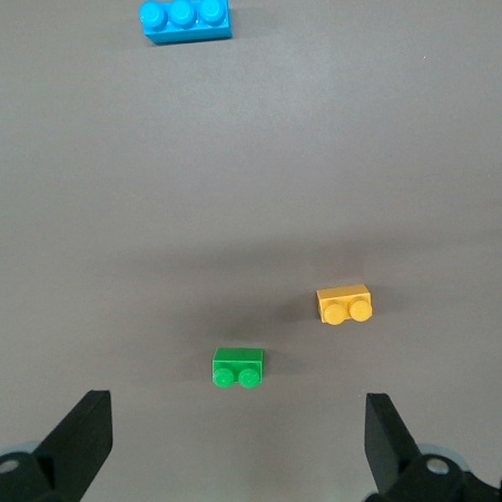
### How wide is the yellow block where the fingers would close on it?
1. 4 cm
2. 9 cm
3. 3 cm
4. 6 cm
1. 4 cm

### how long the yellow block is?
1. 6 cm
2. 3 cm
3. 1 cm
1. 6 cm

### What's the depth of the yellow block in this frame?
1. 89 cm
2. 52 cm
2. 52 cm

